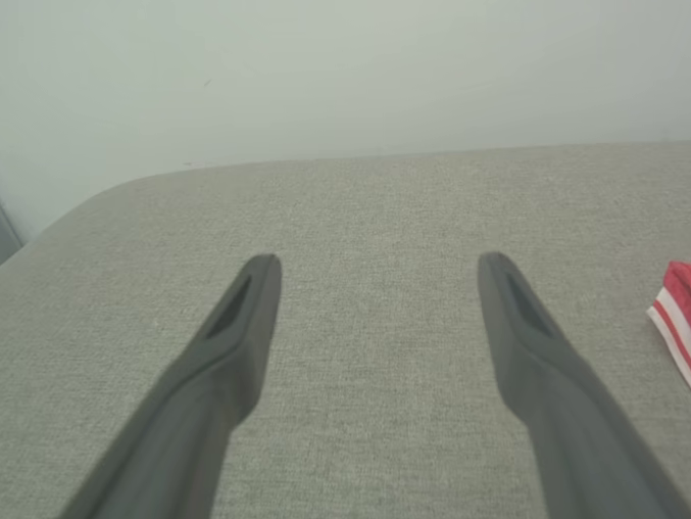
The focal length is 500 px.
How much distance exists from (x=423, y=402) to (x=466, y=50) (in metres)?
0.49

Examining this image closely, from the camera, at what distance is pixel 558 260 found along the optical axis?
29.9cm

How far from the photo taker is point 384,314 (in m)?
0.29

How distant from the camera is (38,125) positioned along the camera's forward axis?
774 millimetres

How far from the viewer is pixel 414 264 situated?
1.053ft

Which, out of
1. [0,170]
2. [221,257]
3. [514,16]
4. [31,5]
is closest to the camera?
[221,257]

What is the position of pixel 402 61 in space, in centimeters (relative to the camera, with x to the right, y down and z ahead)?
(7.2, -24.8, 60.9)

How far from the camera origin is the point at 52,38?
686mm

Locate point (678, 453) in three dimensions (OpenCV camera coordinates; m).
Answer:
(0.138, 0.081, 0.195)

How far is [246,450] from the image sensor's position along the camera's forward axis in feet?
0.77

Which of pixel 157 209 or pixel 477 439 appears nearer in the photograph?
pixel 477 439

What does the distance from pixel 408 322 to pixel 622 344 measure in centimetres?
11.1

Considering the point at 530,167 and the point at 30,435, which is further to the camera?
the point at 530,167

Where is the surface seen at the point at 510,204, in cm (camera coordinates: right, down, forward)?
(12.5, -4.1, 36.4)

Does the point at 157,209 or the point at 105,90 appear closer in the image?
the point at 157,209

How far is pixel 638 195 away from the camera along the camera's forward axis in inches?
13.66

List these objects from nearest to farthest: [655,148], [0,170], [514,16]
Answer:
1. [655,148]
2. [514,16]
3. [0,170]

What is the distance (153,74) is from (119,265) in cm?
40.3

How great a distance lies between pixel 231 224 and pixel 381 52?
33.4 centimetres

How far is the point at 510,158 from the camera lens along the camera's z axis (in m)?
0.45

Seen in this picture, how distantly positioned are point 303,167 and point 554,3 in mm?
348

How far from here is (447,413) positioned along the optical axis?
0.755 ft

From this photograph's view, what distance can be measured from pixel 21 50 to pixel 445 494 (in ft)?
2.61
